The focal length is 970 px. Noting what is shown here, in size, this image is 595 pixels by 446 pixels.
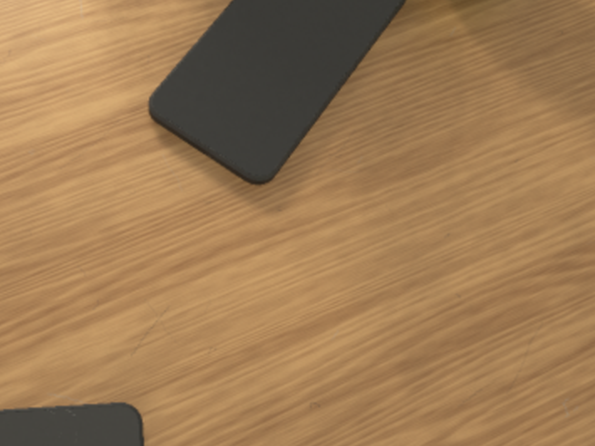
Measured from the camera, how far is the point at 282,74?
1.682 feet

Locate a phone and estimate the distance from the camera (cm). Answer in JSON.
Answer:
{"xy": [279, 54], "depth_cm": 51.7}

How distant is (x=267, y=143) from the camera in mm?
495

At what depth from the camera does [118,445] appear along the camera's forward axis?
422 millimetres

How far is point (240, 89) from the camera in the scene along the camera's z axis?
1.655 feet

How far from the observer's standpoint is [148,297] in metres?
0.459

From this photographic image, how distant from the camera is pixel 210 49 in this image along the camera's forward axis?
511 millimetres

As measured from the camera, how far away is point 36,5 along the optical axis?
51.3 cm

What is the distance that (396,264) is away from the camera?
0.490 m
